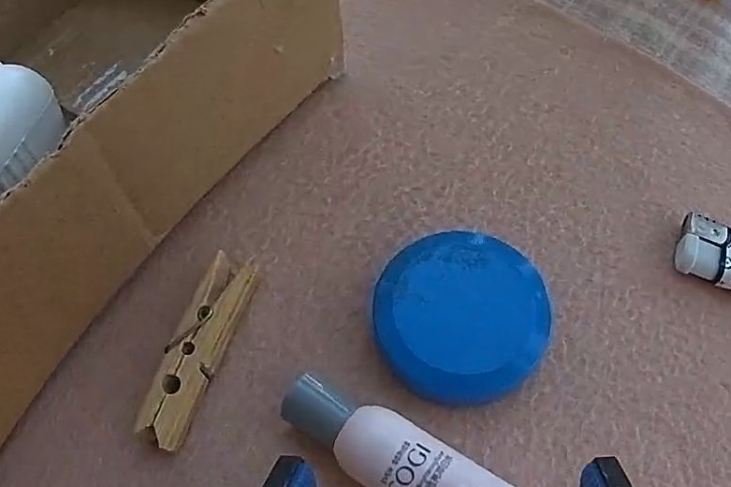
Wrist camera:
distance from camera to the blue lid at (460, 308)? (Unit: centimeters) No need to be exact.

Approx. 16 cm

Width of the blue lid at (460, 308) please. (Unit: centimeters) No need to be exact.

Approx. 5 cm

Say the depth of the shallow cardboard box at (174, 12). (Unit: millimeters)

Approx. 212 mm

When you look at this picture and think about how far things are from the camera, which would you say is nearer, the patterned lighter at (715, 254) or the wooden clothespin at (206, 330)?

The wooden clothespin

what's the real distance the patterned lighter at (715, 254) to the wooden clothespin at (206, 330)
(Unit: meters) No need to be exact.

Approx. 0.16 m

